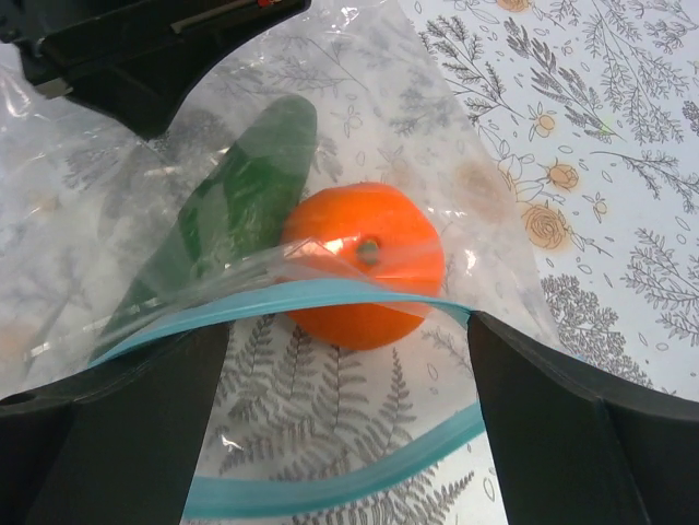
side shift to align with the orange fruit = Right 1.1 cm.
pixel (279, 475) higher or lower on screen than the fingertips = Lower.
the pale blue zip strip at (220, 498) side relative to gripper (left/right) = Left.
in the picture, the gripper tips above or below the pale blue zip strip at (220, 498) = Above.
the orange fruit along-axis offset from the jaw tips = 4.8 cm.
